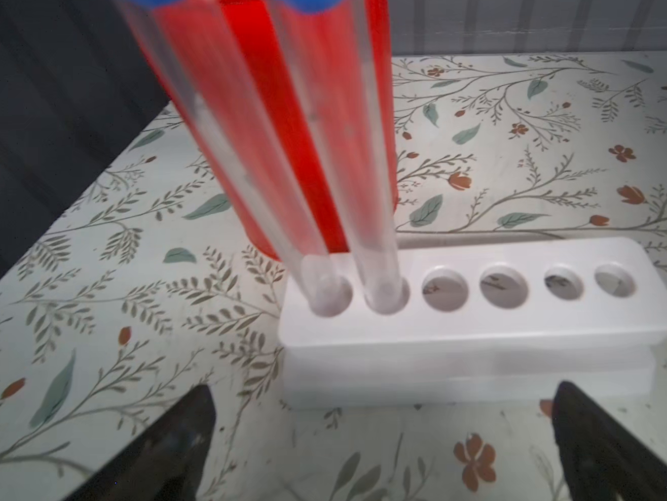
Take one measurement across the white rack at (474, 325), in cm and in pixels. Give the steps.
Real size ≈ 6.2 cm
Opposite edges: (477, 245), (483, 400)
Size in pixels = √((483 - 477)² + (400 - 245)²) = 155 px
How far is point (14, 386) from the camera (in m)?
0.168
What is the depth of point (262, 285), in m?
0.193
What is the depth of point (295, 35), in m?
0.051
